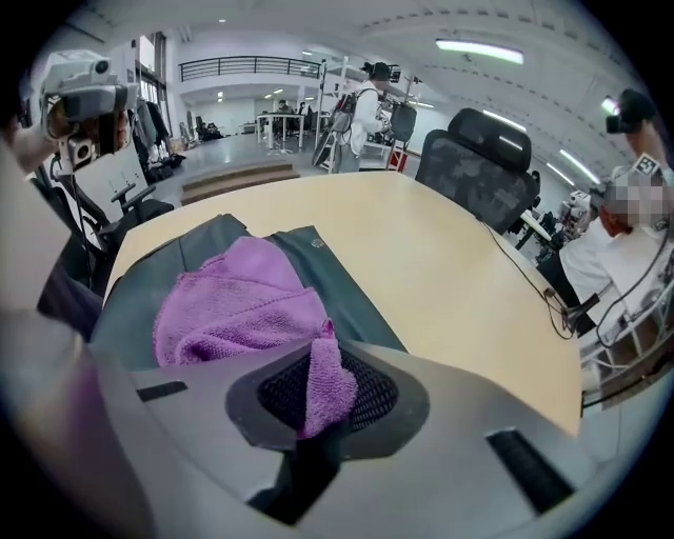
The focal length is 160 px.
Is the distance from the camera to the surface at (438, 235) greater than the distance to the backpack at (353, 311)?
yes
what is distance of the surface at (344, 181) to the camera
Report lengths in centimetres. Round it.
approximately 47 cm
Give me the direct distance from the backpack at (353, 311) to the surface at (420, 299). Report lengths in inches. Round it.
approximately 4 in
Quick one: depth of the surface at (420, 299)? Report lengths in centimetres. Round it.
approximately 20 cm
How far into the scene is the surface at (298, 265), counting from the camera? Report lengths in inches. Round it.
approximately 8 in
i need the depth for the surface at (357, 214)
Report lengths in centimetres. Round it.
approximately 33 cm
